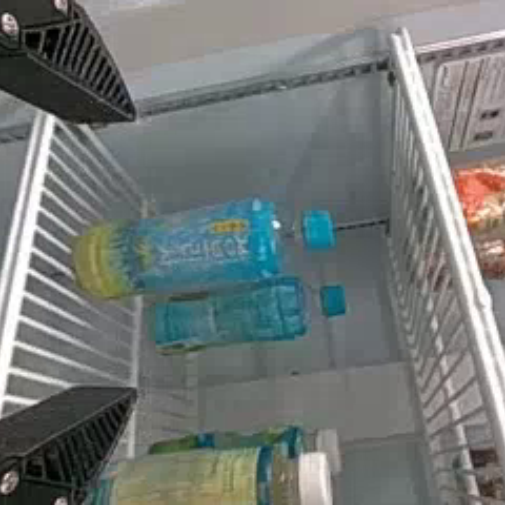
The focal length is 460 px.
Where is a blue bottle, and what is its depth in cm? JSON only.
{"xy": [203, 249], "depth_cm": 35.2}
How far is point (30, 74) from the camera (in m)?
0.123
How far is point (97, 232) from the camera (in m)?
0.367
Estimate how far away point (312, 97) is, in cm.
41.7
